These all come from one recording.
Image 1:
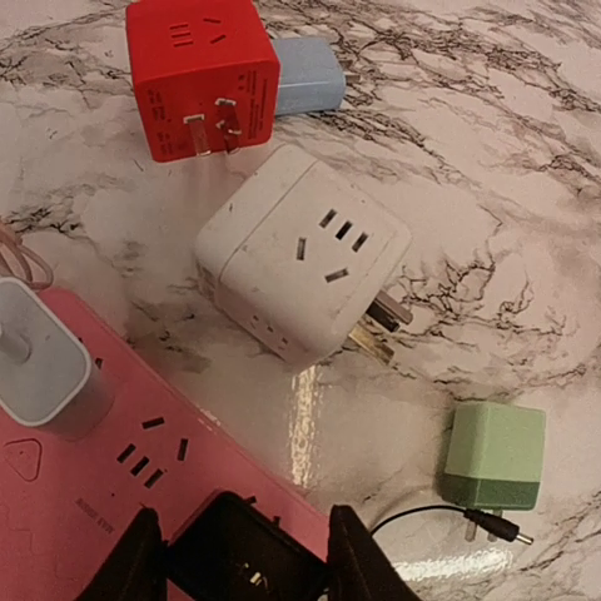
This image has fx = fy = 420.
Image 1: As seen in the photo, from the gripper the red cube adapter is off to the left.
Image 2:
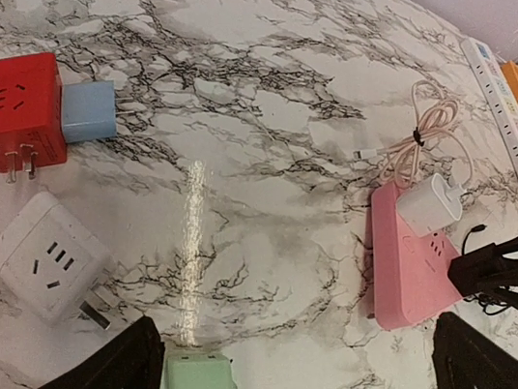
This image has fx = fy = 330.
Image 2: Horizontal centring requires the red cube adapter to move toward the right.
